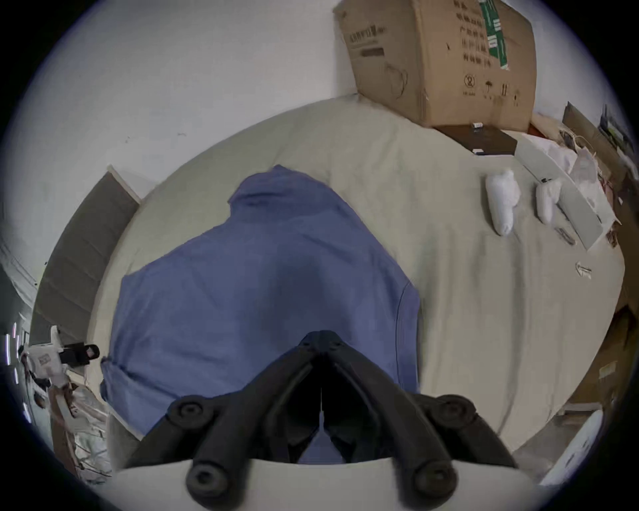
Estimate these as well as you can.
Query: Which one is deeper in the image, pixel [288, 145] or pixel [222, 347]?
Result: pixel [288, 145]
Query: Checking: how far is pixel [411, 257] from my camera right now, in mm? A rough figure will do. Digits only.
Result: 193
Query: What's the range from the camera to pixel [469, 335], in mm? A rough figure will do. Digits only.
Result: 132
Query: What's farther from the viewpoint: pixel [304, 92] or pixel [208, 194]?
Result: pixel [304, 92]
